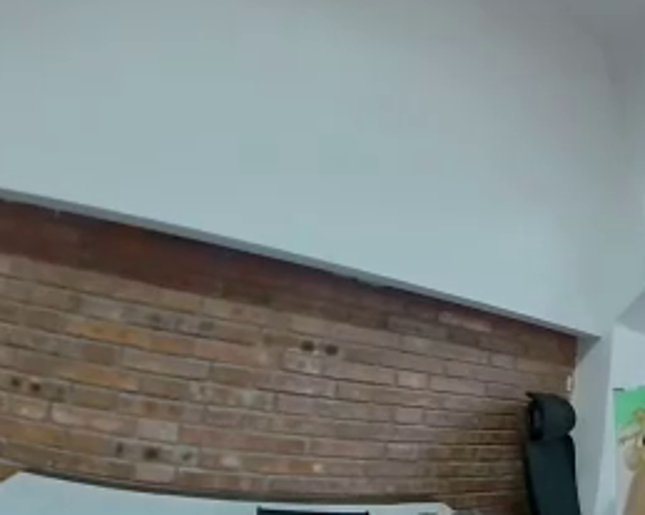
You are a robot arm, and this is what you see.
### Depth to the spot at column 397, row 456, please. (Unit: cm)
104.5

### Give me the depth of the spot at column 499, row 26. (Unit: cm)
143.4

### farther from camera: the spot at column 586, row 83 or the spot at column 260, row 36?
spot at column 586, row 83

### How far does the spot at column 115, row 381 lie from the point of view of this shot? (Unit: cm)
94.4

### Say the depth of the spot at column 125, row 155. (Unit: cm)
95.5

